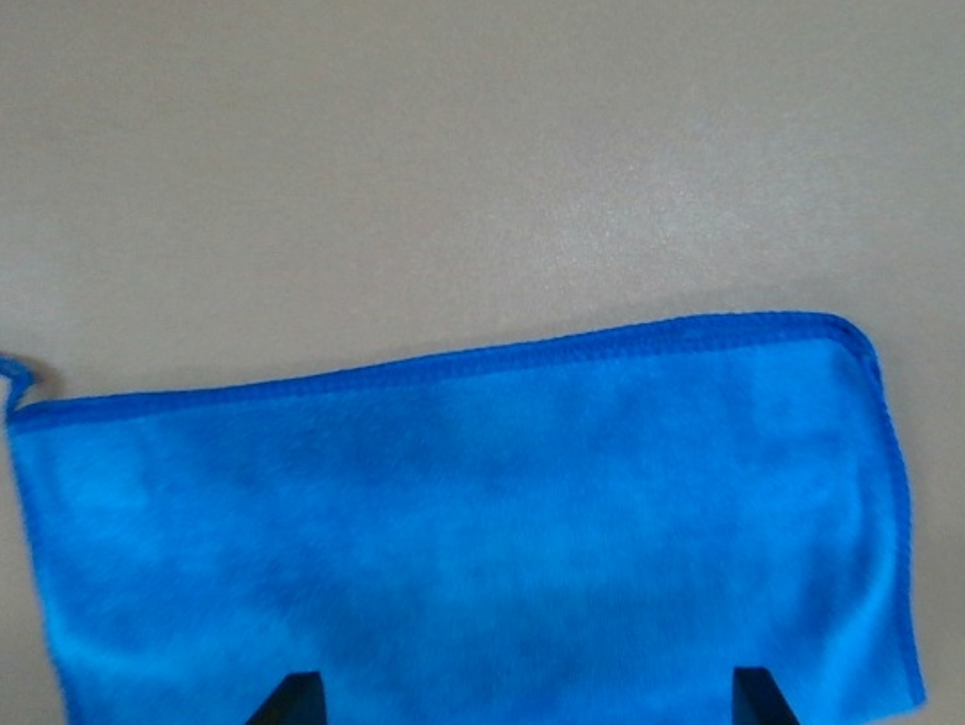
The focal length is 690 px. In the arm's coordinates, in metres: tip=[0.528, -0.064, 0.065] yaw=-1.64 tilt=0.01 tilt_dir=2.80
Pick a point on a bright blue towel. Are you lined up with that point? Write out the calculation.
Bright blue towel: pixel (525, 549)
Going straight down, the gripper lands at: (542, 576)
Error right in the image: about -0.006 m
Error up in the image: about 0.010 m
Image right, in the arm's axes = (cos(yaw), sin(yaw)) = (cos(-1.64), sin(-1.64)) = (-0.069, -0.998)
Image up, in the arm's axes = (-sin(yaw), cos(yaw)) = (0.998, -0.069)
Move = error right * image right + error up * image up = -0.006 * (-0.069, -0.998) + 0.010 * (0.998, -0.069) = (0.010, 0.005) m
Goal = tip + move = (0.528, -0.064) + (0.010, 0.005) = (0.538, -0.059) m
Distance to move = sqrt(0.010^2 + 0.005^2) = 0.011 m
Lined up (within 0.02 m)? 0.011 < 0.02, so yes
